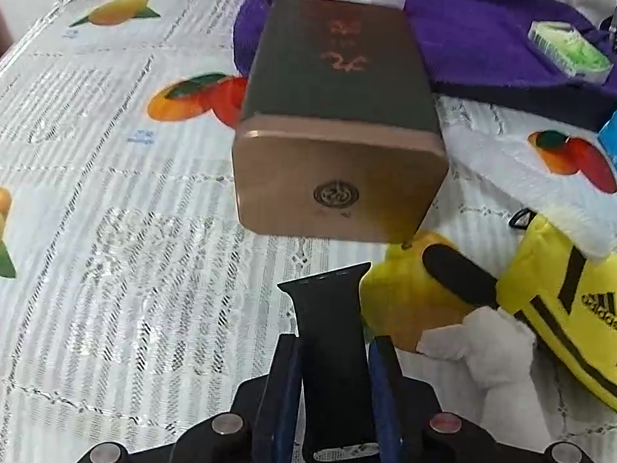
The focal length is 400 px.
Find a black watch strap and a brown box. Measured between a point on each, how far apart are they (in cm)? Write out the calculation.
Black watch strap: at (331, 315), depth ≈ 12.6 cm
Brown box: at (341, 119), depth ≈ 13.9 cm
Gap across the image ≈ 6.7 cm
Depth gap = 13.9 − 12.6 = 1.3 cm
Total distance = √(gap across the image² + depth gap²) = √(6.7² + 1.3²) = 6.8 cm
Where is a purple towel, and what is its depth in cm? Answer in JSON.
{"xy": [471, 21], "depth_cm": 32.7}
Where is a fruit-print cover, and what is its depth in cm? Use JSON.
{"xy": [47, 184], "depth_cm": 18.1}
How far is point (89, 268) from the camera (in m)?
0.161
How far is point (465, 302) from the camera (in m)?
0.178
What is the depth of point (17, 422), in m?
0.118
